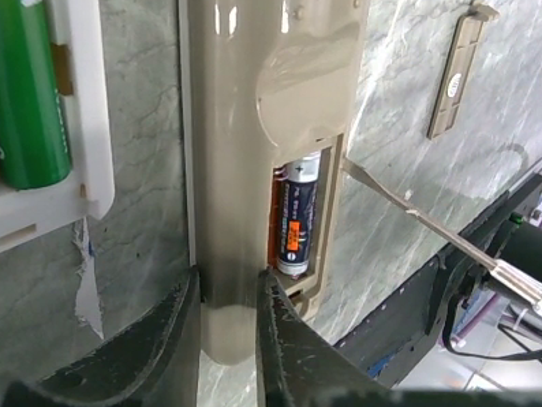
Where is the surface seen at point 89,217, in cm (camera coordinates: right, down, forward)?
(-4.1, 0.3, 11.9)

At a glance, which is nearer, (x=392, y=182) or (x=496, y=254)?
(x=392, y=182)

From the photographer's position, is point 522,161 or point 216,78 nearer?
point 216,78

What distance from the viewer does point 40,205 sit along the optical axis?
0.280ft

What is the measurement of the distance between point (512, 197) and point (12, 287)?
427mm

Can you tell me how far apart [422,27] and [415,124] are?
47mm

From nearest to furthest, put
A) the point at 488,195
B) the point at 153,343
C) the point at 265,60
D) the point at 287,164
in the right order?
the point at 153,343 < the point at 265,60 < the point at 287,164 < the point at 488,195

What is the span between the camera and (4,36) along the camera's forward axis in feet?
0.229

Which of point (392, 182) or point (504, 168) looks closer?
point (392, 182)

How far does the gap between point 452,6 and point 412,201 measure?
0.321 feet

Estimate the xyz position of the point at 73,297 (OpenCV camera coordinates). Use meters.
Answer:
(-0.047, 0.022, 0.124)

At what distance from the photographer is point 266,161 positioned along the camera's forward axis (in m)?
0.124

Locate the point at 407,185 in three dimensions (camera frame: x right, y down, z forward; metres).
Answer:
(0.066, -0.009, 0.261)

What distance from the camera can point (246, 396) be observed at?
22.3cm

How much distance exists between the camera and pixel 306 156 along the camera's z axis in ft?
0.446

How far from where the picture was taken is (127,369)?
0.261 ft

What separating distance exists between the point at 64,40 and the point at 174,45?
0.142 feet

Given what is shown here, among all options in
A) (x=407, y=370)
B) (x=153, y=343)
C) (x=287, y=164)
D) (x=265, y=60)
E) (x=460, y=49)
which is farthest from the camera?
(x=407, y=370)

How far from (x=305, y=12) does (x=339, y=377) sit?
74 millimetres

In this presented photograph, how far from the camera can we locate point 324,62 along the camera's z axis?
0.407ft

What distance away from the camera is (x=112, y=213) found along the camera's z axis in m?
0.124

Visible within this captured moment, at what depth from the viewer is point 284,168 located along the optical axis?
138 mm

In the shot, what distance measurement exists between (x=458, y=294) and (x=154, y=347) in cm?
35.5
